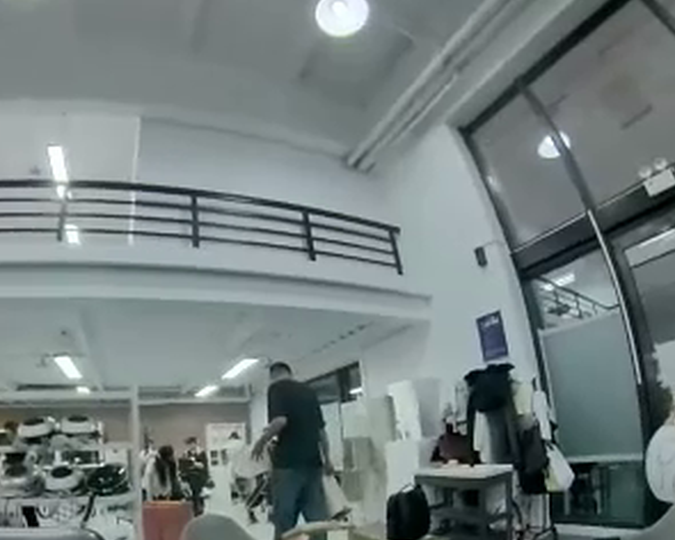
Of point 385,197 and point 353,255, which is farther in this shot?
point 385,197

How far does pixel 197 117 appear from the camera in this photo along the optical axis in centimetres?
398.7

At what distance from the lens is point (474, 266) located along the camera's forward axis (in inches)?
151.72

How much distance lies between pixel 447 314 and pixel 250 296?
222.6 cm

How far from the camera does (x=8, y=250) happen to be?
6.303ft

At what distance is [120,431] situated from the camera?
419.0 cm

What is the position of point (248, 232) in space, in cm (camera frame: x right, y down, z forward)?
(-88.4, -41.1, 358.8)

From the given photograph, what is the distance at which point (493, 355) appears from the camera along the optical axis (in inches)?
135.82

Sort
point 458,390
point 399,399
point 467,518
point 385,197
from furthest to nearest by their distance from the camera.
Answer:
point 385,197 > point 399,399 > point 458,390 > point 467,518

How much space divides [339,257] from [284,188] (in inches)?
41.30

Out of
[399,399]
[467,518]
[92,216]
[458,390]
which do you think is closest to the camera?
[467,518]

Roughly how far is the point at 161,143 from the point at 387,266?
300.2 centimetres

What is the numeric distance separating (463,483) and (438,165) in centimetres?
349.0

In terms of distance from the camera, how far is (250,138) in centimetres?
444.7

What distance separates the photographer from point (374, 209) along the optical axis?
4924 mm

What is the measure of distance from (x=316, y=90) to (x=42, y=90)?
3462mm

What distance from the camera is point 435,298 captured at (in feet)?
13.71

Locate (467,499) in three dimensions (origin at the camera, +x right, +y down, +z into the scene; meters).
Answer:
(1.244, 1.809, 2.599)

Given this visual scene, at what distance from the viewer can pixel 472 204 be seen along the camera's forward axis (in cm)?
400.9

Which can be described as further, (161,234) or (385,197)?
(385,197)

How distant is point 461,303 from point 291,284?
6.070 feet

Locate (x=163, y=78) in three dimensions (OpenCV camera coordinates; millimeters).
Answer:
(-1839, -2413, 3811)

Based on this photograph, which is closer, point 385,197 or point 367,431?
point 367,431
